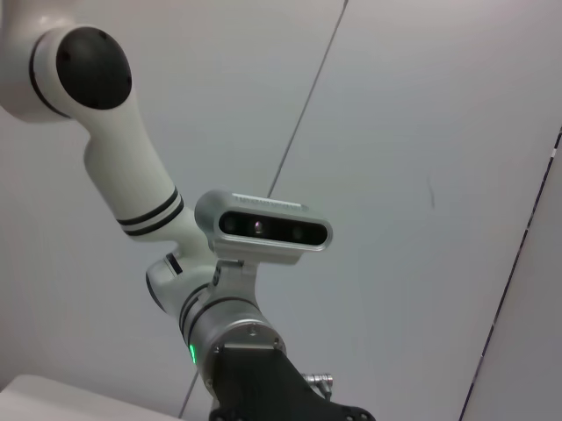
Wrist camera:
Between point [191, 217] and point [427, 258], which is nearer the lens?
a: point [191, 217]
b: point [427, 258]
a: point [191, 217]
Please compute the straight-line distance between point [427, 258] and point [422, 265]. [mm]
14 mm
Tell me how far into the scene point [401, 143] sits, measured from the camera.
a: 883 mm
b: 1436 mm
a: 883 mm
